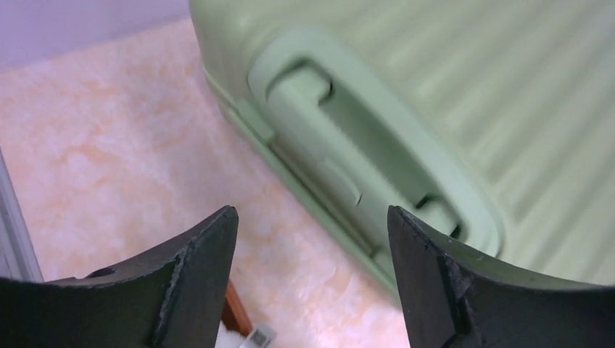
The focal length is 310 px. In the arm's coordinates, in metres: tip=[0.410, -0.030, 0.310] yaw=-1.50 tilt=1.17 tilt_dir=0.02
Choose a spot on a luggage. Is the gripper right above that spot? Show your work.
Luggage: at (423, 105)
Where the gripper would land: (287, 251)
Error right in the image ≈ 0.082 m
Error up in the image ≈ 0.085 m
Image right, in the arm's axes = (cos(yaw), sin(yaw)) = (cos(-1.50), sin(-1.50)) = (0.071, -0.997)
Image up, in the arm's axes = (-sin(yaw), cos(yaw)) = (0.997, 0.071)
Move = error right × image right + error up × image up = 0.082 × (0.071, -0.997) + 0.085 × (0.997, 0.071) = (0.091, -0.076) m
Goal = tip + move = (0.410, -0.030) + (0.091, -0.076) = (0.501, -0.106) m
Distance to move = √(0.091² + (-0.076)²) = 0.119 m
Lined up (within 0.02 m)? 0.119 ≥ 0.02, so no
